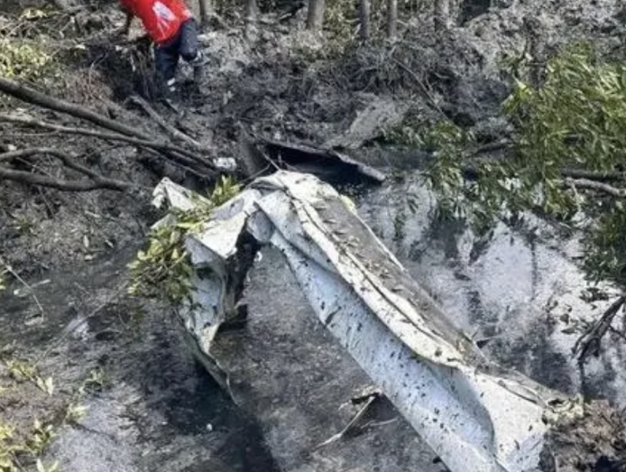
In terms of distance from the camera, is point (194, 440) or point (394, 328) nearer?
point (394, 328)

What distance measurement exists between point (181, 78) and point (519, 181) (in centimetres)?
381

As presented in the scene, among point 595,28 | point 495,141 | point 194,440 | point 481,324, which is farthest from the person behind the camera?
point 595,28

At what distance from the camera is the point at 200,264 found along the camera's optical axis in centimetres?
485

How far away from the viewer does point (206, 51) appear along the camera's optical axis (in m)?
9.04

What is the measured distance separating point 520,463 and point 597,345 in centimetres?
175

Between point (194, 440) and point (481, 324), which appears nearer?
point (194, 440)

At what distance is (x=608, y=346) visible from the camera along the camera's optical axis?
5.34m

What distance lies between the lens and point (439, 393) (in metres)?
3.64

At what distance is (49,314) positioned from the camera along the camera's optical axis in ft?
20.4

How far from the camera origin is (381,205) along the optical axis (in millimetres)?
7627

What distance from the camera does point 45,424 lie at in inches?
192

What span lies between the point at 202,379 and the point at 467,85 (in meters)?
4.84

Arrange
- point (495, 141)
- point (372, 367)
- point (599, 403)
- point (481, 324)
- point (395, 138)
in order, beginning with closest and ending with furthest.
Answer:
point (599, 403) → point (372, 367) → point (481, 324) → point (495, 141) → point (395, 138)

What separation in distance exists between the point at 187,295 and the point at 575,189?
1850 millimetres

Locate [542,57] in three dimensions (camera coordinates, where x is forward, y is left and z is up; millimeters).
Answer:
(8782, -1955, 1521)

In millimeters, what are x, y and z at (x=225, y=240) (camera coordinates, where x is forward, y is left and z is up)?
(4675, 395, -21)

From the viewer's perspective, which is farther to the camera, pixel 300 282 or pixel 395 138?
pixel 395 138

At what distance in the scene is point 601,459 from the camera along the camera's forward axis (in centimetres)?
314

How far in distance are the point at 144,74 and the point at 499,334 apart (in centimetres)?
426

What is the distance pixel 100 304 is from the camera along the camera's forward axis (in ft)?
20.7

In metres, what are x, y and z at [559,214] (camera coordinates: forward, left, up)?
(6.06, -1.45, 0.13)

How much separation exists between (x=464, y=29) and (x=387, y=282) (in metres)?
6.31
